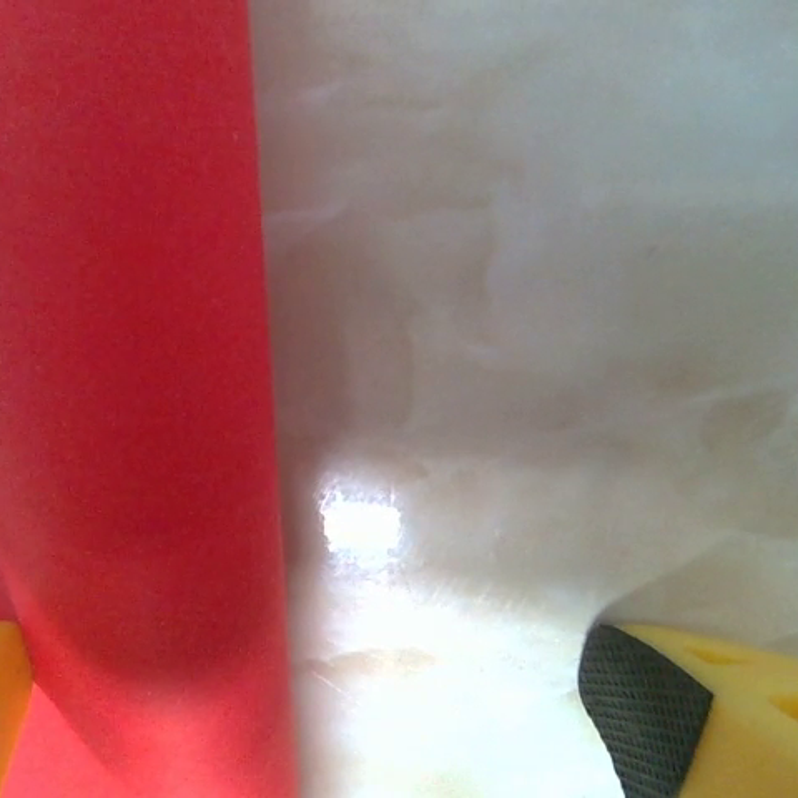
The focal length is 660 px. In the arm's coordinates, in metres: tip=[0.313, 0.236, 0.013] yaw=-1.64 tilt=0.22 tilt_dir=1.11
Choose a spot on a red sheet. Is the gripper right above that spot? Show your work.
Red sheet: at (27, 433)
Where the gripper would land: (325, 629)
Offset right in the picture ~ -0.035 m
Offset up in the picture ~ 0.036 m
Picture right, in the arm's axes = (cos(yaw), sin(yaw)) = (cos(-1.64), sin(-1.64)) = (-0.069, -0.998)
Picture up, in the arm's axes = (-sin(yaw), cos(yaw)) = (0.998, -0.069)
Move = offset right * picture right + offset up * picture up = -0.035 * (-0.069, -0.998) + 0.036 * (0.998, -0.069) = (0.038, 0.032) m
New position = tip + move = (0.313, 0.236) + (0.038, 0.032) = (0.351, 0.268) m
Distance to move = sqrt(0.038**2 + 0.032**2) = 0.050 m
Lined up (within 0.02 m)? 0.050 >= 0.02, so no
